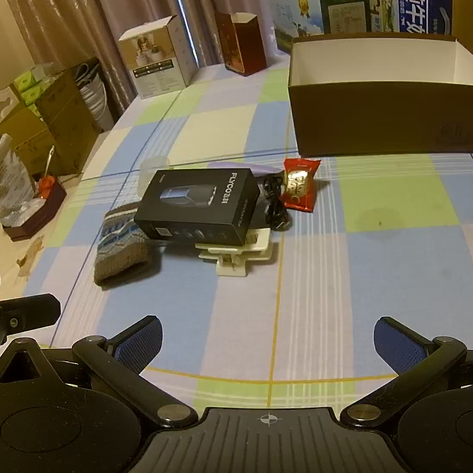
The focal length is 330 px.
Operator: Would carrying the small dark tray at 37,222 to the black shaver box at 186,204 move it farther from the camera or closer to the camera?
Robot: closer
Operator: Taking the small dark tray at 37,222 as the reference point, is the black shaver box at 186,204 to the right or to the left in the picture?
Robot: right
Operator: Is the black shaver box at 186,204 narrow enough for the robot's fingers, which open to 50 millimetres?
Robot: No.
